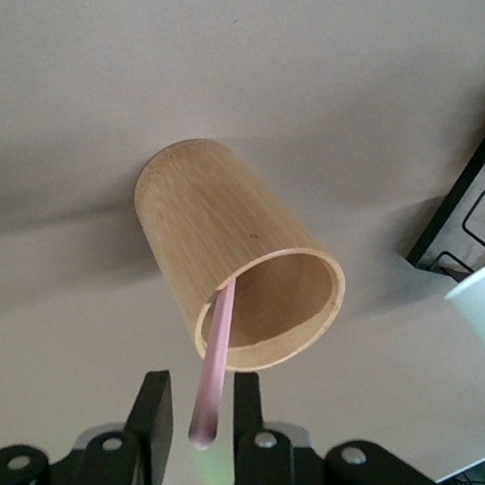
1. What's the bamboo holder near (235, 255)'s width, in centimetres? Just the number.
7.5
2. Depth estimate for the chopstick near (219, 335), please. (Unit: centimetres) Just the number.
19.5
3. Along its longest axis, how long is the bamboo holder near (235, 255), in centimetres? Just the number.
14.5
